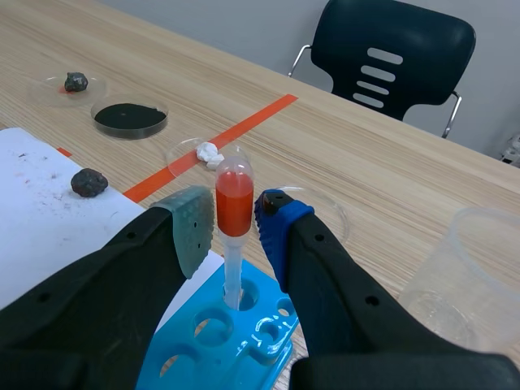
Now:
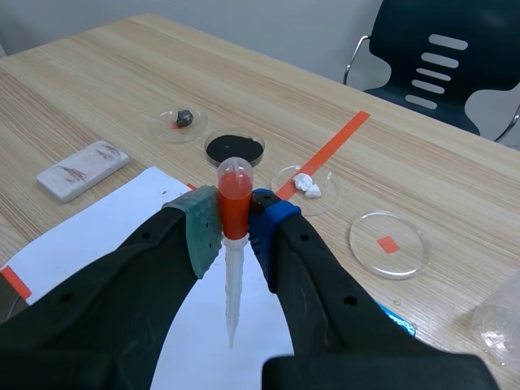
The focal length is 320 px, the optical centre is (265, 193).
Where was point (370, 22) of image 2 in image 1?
[311, 32]
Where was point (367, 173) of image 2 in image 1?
[286, 149]
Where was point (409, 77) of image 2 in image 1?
[350, 90]
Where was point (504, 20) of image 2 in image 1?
[433, 37]
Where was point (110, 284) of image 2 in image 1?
on the gripper
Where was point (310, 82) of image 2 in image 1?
[237, 65]
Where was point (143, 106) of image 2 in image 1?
[29, 69]
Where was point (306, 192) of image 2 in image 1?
[208, 162]
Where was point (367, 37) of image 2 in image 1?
[309, 47]
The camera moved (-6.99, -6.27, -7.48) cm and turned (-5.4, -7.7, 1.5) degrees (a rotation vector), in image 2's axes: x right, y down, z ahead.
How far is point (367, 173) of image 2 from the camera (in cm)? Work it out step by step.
Match in image 1: (286, 149)
Lens distortion: small
With the camera's turn undone = (286, 149) rotated by (5.4, 7.7, -1.5) degrees = (329, 116)
Disparity in y = 116 - 173 = -57 px
Pixels from centre = 116 - 193 = -77 px
Depth = (focal length × move down - pixels from centre × move ahead) / disparity = (320 × (-6.27) - (-77) × (-7.48)) / (-57) = (-2006.4 - 575.96) / (-57) = -2582.36 / (-57) = 45.3 cm
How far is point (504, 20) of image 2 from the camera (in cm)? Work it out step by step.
Match in image 1: (433, 37)
Lens distortion: small
With the camera's turn undone = (433, 37) rotated by (5.4, 7.7, -1.5) degrees = (499, -24)
Disparity in y = -24 - 20 = -44 px
Pixels from centre = -24 - 193 = -217 px
Depth = (focal length × move down - pixels from centre × move ahead) / disparity = (320 × (-6.27) - (-217) × (-7.48)) / (-44) = (-2006.4 - 1623.16) / (-44) = -3629.56 / (-44) = 82.5 cm
